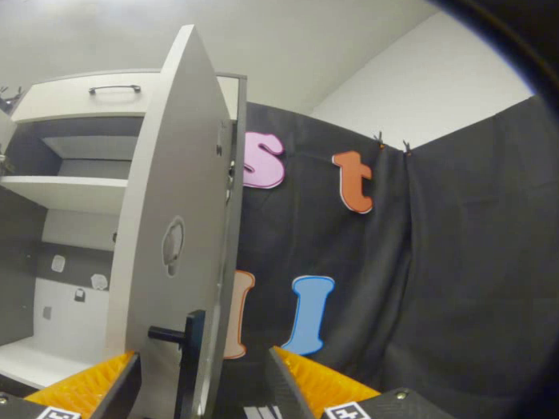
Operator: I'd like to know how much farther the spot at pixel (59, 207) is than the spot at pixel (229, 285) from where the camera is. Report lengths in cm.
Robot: approx. 15.7 cm
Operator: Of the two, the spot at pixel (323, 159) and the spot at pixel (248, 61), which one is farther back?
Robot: the spot at pixel (248, 61)
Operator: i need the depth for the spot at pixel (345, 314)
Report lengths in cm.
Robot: approx. 87.3 cm
